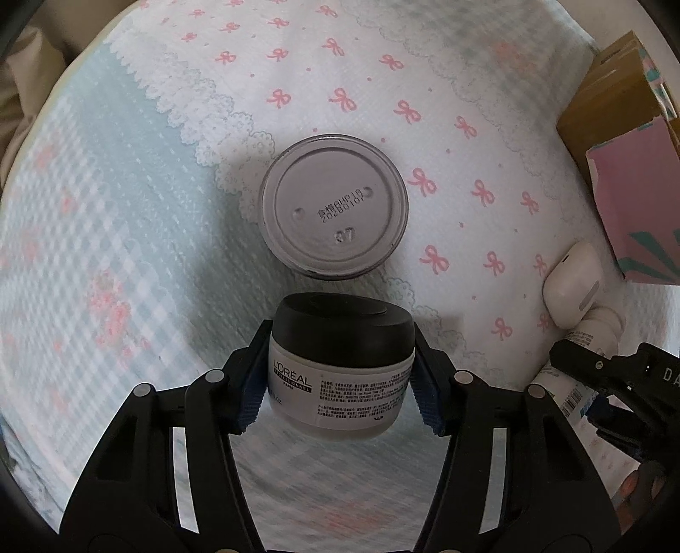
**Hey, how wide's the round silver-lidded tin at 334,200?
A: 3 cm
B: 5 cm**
B

